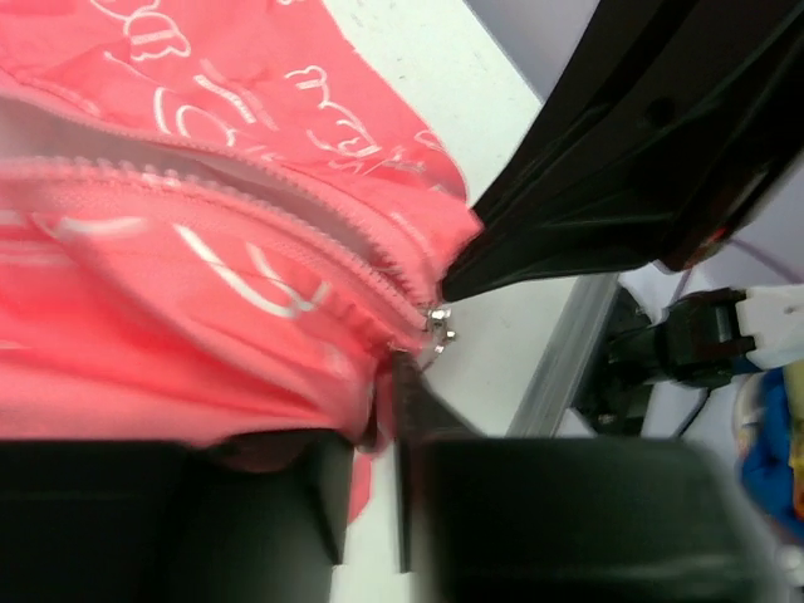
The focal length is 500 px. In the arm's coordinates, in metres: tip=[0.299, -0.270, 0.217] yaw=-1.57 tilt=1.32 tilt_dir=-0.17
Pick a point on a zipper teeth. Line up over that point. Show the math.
Zipper teeth: pixel (392, 298)
Going straight down, the gripper lands at: (374, 361)
Offset right in the picture ≈ -0.001 m
Offset up in the picture ≈ 0.016 m
Picture right, in the arm's axes = (cos(yaw), sin(yaw)) = (cos(-1.57), sin(-1.57)) = (0.001, -1.000)
Picture up, in the arm's axes = (-sin(yaw), cos(yaw)) = (1.000, 0.001)
Move = offset right × picture right + offset up × picture up = -0.001 × (0.001, -1.000) + 0.016 × (1.000, 0.001) = (0.016, 0.001) m
Goal = tip + move = (0.299, -0.270) + (0.016, 0.001) = (0.315, -0.269) m
Distance to move = √(0.016² + 0.001²) = 0.016 m
Lined up to begin with (within 0.02 m)? 0.016 < 0.02, so yes
